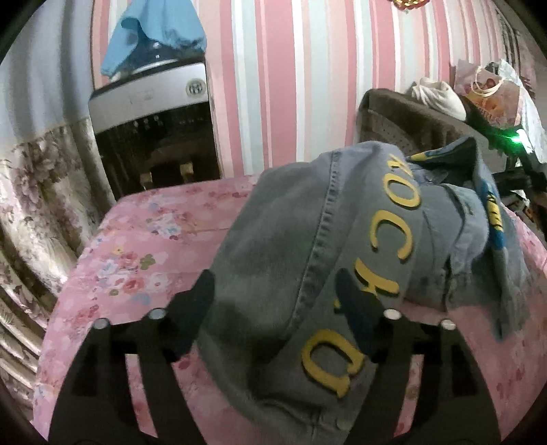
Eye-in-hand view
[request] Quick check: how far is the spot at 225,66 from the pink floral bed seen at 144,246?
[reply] Just about 71.5 centimetres.
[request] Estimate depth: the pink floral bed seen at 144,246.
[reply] Roughly 28.0 centimetres from the viewpoint.
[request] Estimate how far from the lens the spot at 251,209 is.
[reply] The camera is 16.9 centimetres from the spot at 251,209.
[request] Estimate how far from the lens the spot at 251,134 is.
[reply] About 82.4 centimetres.
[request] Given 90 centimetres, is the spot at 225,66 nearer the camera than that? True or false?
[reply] True.
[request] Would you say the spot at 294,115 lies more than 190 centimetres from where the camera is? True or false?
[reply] False.
